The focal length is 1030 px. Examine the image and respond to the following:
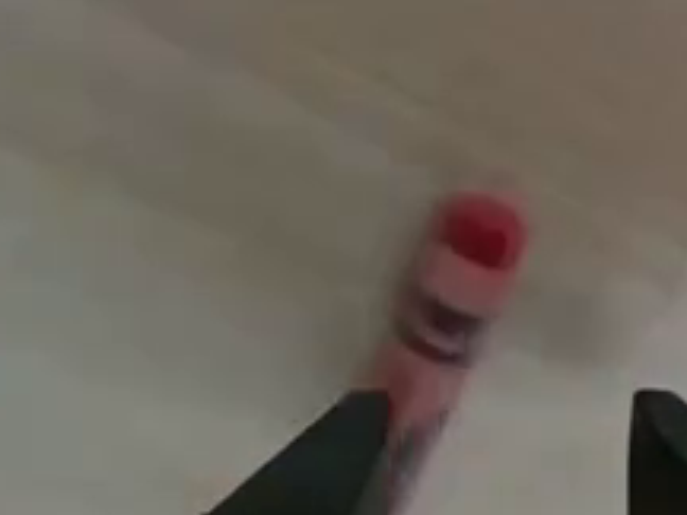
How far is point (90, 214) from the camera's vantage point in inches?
4.17

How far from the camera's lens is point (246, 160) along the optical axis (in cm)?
10.4

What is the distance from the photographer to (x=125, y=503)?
0.12 m

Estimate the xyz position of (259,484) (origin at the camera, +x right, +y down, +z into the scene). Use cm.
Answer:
(-0.6, 1.8, 8.2)

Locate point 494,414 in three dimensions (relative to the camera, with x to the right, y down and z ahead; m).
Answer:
(0.017, 0.018, 0.117)

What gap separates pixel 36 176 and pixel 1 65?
0.01 metres

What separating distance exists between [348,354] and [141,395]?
2.3cm

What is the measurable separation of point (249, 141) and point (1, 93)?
0.077 feet

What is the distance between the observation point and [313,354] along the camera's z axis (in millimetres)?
113

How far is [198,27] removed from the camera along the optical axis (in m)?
0.10

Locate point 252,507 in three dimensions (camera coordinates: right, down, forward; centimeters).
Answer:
(-0.7, 1.9, 7.8)

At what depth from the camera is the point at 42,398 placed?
0.12 m

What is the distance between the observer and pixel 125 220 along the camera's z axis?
0.349 feet

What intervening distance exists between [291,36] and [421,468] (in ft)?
0.17

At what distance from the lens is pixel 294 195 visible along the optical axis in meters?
0.10

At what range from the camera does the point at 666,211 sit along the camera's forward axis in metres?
0.11

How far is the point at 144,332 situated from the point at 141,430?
13mm
